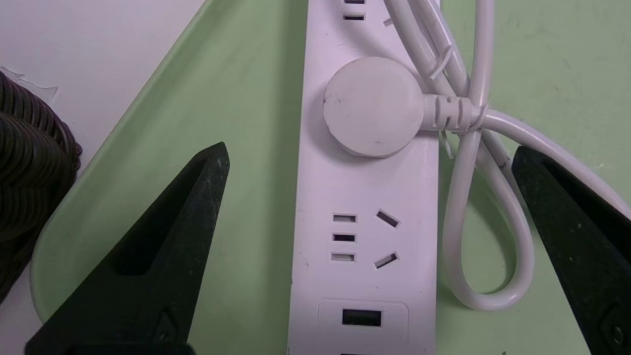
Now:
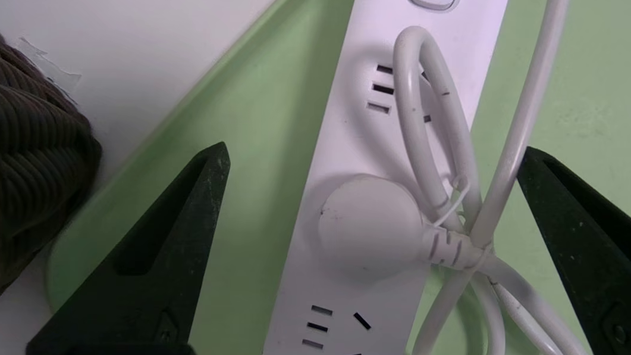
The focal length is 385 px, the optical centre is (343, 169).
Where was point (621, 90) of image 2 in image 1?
out of view
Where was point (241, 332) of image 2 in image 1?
[244, 304]
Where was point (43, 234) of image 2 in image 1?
[23, 212]
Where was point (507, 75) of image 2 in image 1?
[445, 1]
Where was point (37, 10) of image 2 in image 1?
[14, 40]
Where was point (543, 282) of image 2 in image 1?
hidden
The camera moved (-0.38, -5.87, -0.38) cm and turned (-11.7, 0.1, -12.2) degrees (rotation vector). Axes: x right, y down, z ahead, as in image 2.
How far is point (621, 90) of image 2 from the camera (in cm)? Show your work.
In image 1: out of view, so can't triangulate
Depth by eye ≈ 15.7 cm
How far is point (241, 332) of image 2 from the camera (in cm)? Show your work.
In image 1: (244, 304)
Lens distortion: small
Without the rotation = (244, 304) rotated by (11.7, -0.1, 12.2) degrees = (230, 199)
Disparity in y = 199 − 332 = -133 px
Pixels from centre = 199 − 169 = 30 px
Depth = (focal length × move down − pixels from centre × move ahead) ÷ disparity = (385 × (-5.87) − 30 × (-0.38)) ÷ (-133) = (-2259.95 − (-11.4)) ÷ (-133) = -2248.55 ÷ (-133) = 16.9 cm
